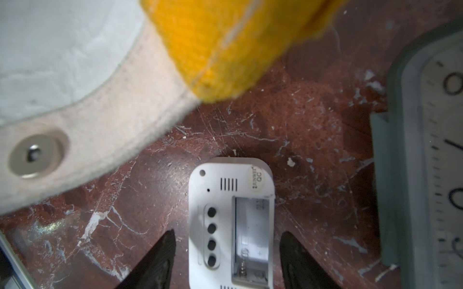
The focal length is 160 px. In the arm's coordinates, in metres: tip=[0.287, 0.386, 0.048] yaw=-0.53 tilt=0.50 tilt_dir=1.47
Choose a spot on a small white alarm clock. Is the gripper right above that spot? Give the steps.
Small white alarm clock: at (230, 225)
Where the gripper would land: (229, 231)
Error right in the picture: about 0.001 m
Error up in the picture: about 0.004 m
Picture right, in the arm's axes = (cos(yaw), sin(yaw)) = (cos(-0.53), sin(-0.53)) = (0.863, -0.506)
Picture up, in the arm's axes = (-sin(yaw), cos(yaw)) = (0.506, 0.863)
Move = error right * picture right + error up * picture up = 0.001 * (0.863, -0.506) + 0.004 * (0.506, 0.863) = (0.003, 0.003) m
New position = tip + move = (0.287, 0.386) + (0.003, 0.003) = (0.290, 0.389) m
Distance to move = sqrt(0.003^2 + 0.003^2) = 0.004 m
Lined up (within 0.02 m)? 0.004 < 0.02, so yes
